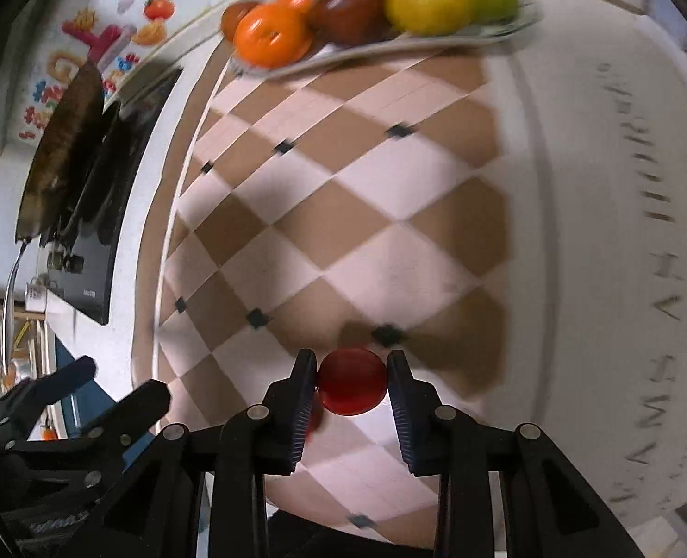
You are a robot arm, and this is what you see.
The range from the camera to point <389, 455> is 13.2 centimetres.
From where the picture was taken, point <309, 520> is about 14.1 centimetres away.
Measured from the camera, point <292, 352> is 16.2 centimetres away.
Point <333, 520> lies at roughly 13.6 centimetres from the camera.
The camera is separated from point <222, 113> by 23.0 centimetres.
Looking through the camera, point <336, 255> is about 16.0 centimetres away.
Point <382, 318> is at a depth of 14.6 centimetres.
